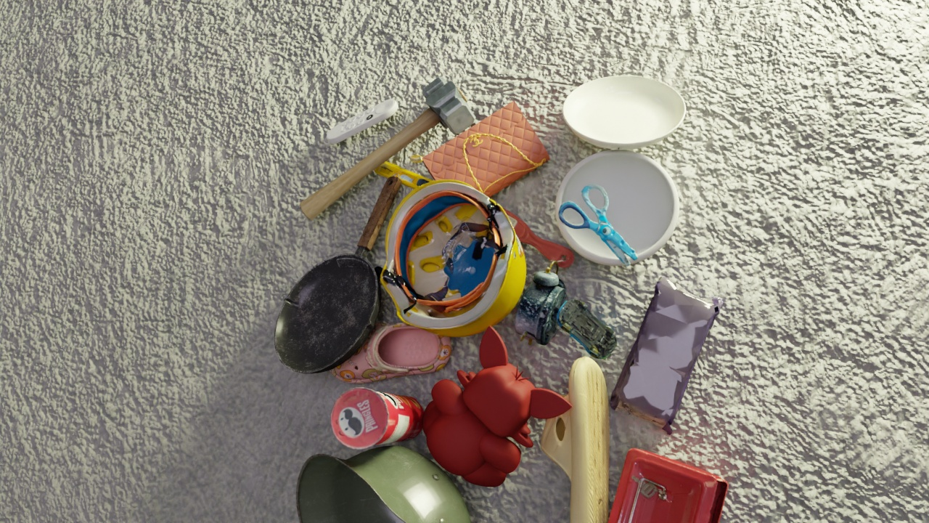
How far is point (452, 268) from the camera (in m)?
0.92
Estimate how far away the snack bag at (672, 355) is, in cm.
94.0
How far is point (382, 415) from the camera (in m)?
0.87
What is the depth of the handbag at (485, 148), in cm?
105.4
